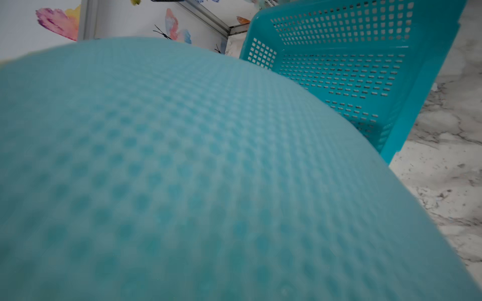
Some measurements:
the rigid teal basket at (364,53) distance to camera (m): 0.325
wrist-cam end effector alignment to the rigid teal basket at (364,53) (m; positive means right and up): [0.232, 0.097]
